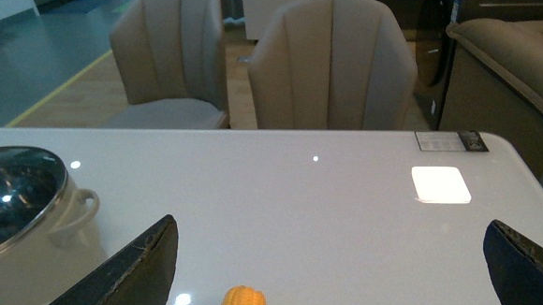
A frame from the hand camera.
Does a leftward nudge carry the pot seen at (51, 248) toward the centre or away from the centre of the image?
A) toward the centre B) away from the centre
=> B
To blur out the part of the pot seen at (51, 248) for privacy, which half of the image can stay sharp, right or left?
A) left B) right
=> B
